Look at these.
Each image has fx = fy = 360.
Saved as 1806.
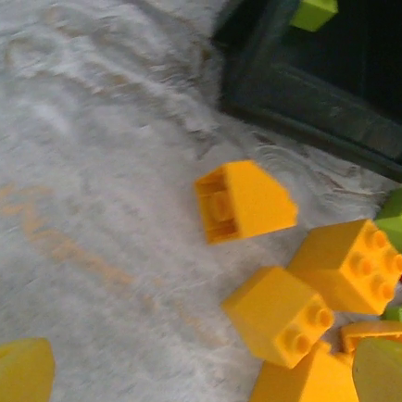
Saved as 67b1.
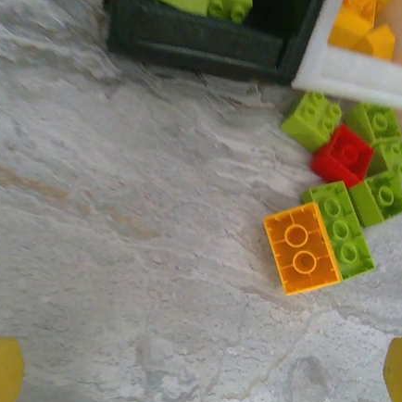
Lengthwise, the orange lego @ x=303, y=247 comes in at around 48 millimeters.
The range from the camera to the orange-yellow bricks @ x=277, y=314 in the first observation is 155 millimeters.
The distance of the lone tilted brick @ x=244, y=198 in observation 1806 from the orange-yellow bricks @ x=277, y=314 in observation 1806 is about 52 millimeters.
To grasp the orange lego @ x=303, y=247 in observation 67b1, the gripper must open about 33 millimeters.
